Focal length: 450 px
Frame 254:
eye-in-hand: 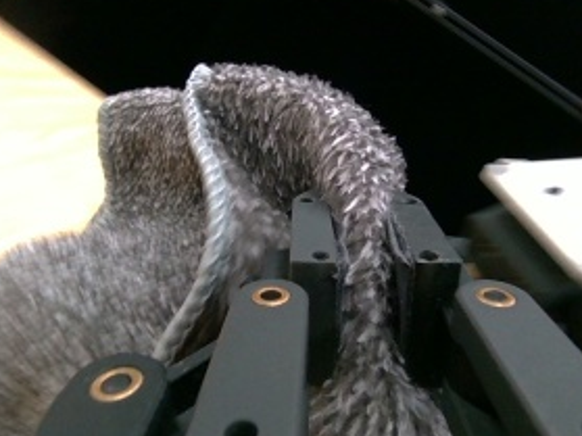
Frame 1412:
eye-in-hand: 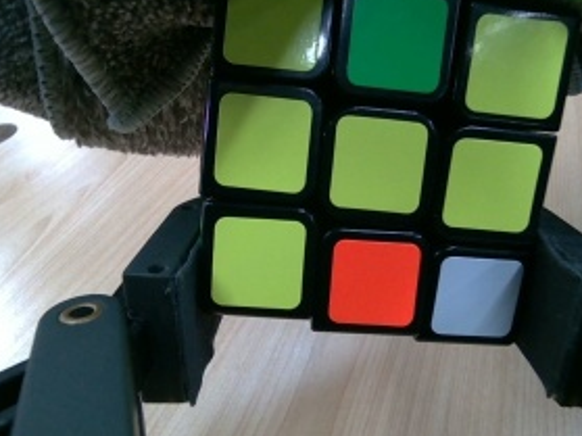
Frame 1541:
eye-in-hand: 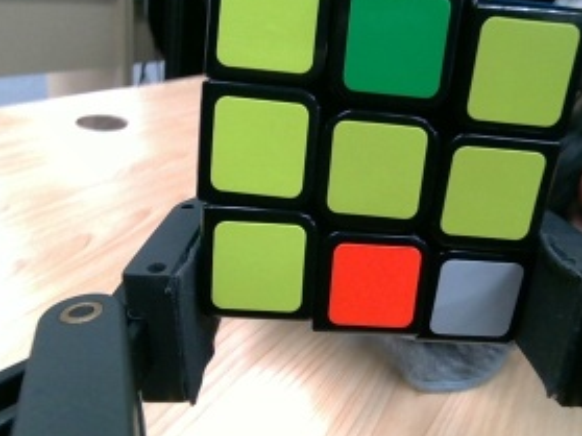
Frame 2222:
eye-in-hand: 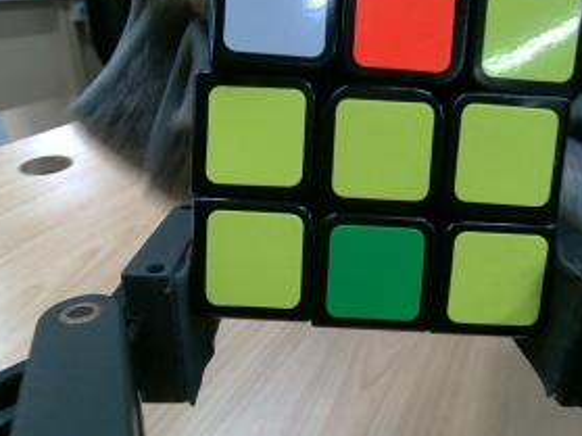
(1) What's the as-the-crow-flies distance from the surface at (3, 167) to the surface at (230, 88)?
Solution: Estimated: 48 cm.
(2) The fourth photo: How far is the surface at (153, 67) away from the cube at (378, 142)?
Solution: Somewhere around 9 cm.
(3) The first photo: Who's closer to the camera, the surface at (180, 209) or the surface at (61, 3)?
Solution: I'd say the surface at (180, 209).
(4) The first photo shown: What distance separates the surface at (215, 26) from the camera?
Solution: That's 107 cm.
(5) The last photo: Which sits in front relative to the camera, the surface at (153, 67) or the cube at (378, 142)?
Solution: The cube at (378, 142), it seems.
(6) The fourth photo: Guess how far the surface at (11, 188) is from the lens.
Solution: 43 cm.
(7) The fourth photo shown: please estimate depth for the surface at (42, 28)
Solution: Close to 159 cm.
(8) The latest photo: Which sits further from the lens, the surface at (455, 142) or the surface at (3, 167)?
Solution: The surface at (3, 167) is more distant.
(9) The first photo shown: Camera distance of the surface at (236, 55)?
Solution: Looks like 107 cm.
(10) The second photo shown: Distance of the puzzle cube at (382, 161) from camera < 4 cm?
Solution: No
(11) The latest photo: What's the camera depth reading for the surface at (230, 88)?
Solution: Depth: 8 cm.
